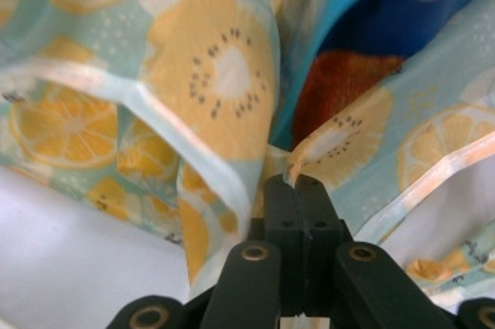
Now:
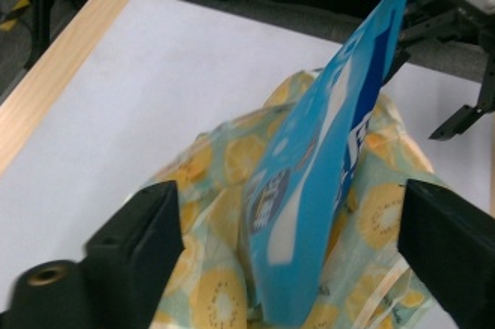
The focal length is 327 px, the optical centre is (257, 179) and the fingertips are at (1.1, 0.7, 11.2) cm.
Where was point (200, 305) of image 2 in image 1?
[178, 49]
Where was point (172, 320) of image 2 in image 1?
[94, 59]
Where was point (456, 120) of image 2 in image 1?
out of view
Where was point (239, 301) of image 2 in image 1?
[269, 85]
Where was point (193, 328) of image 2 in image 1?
[144, 83]
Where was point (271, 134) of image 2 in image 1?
out of view
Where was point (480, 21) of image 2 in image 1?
out of view
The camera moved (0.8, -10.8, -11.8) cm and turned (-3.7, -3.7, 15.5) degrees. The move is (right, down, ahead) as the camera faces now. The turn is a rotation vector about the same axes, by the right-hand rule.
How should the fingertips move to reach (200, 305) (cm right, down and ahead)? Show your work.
In image 1: (178, 49)
Lens distortion: small
Without the rotation = (178, 49) rotated by (3.7, 3.7, -15.5) degrees = (163, 50)
Shift in y = 50 - 305 = -255 px
Pixels from centre = 50 - 179 = -129 px
Depth = (focal length * move down - pixels from centre * move ahead) / shift = (327 * (-10.8) - (-129) * (-11.8)) / (-255) = (-3531.6 - 1522.2) / (-255) = -5053.8 / (-255) = 19.8 cm
Right of the camera = (x - centre x) * depth / focal length = (200 - 257) * 19.8 / 327 = -3.5 cm
Down from the camera = (y - centre y) * depth / focal length = (305 - 179) * 19.8 / 327 = 7.6 cm
Offset = (right, down, depth) - fingertips = (-3.5, 7.6, 19.8) - (1.1, 0.7, 11.2) = (-4.6, 6.9, 8.6) cm
If I closed now, would that point be between the fingertips? no
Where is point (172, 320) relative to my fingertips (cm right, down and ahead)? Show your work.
In image 1: (94, 59)
Lens distortion: small
Without the rotation = (94, 59) rotated by (3.7, 3.7, -15.5) degrees = (88, 84)
Shift in y = 84 - 320 = -236 px
Pixels from centre = 84 - 179 = -95 px
Depth = (focal length * move down - pixels from centre * move ahead) / shift = (327 * (-10.8) - (-95) * (-11.8)) / (-236) = (-3531.6 - 1121) / (-236) = -4652.6 / (-236) = 19.7 cm
Right of the camera = (x - centre x) * depth / focal length = (172 - 257) * 19.7 / 327 = -5.1 cm
Down from the camera = (y - centre y) * depth / focal length = (320 - 179) * 19.7 / 327 = 8.5 cm
Offset = (right, down, depth) - fingertips = (-5.1, 8.5, 19.7) - (1.1, 0.7, 11.2) = (-6.2, 7.8, 8.5) cm
If I closed now, would that point be between the fingertips? no
